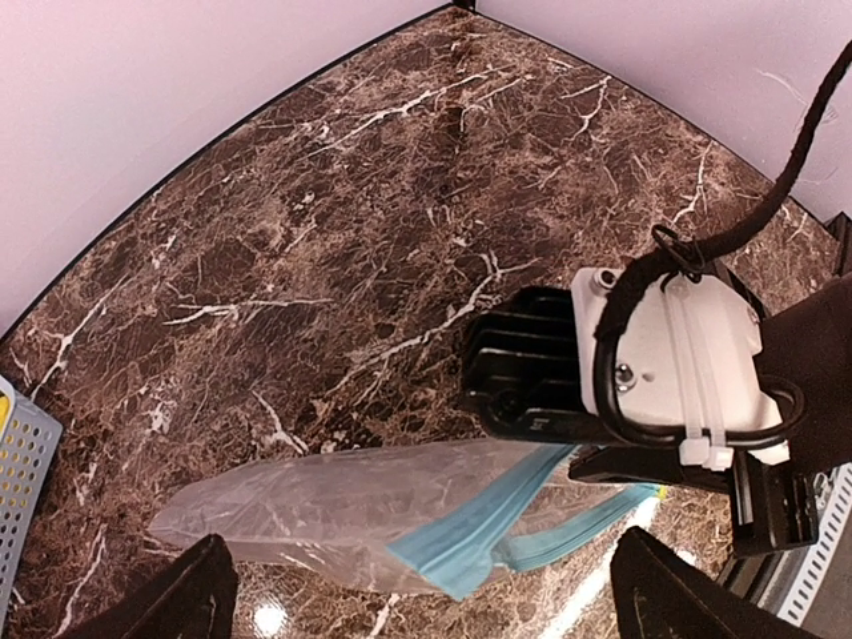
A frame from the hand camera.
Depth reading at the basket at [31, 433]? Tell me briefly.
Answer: Its depth is about 30.2 centimetres.
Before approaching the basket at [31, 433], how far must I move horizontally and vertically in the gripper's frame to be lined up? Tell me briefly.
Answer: Shift 34.9 centimetres to the left and 12.8 centimetres down.
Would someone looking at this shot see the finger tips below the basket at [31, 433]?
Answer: Yes.
